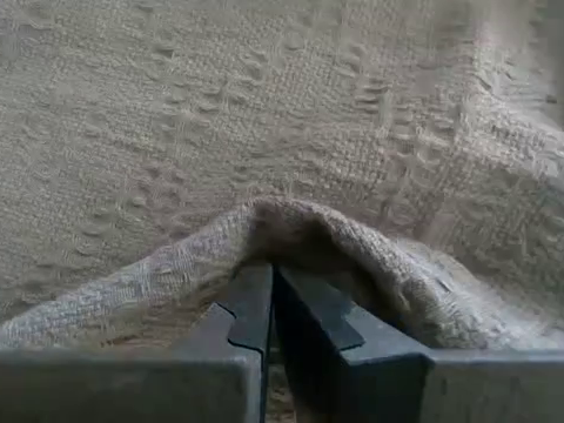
The estimated depth of the towel at pixel x=270, y=229 from the camera is 100 mm.
As far as I can tell, point x=507, y=120 is 120 mm from the camera.
Ranking point x=197, y=250 and point x=501, y=31 by depth, the farther comes out as point x=501, y=31.
The direct distance between the towel at pixel x=270, y=229 and point x=344, y=169 works out to 30 mm.
Along the camera's viewing axis, point x=344, y=169 is 113 mm out.
As the crow flies, point x=507, y=120 to point x=196, y=212 is 97 mm.
The distance from the camera to point x=19, y=37 is 115 mm.
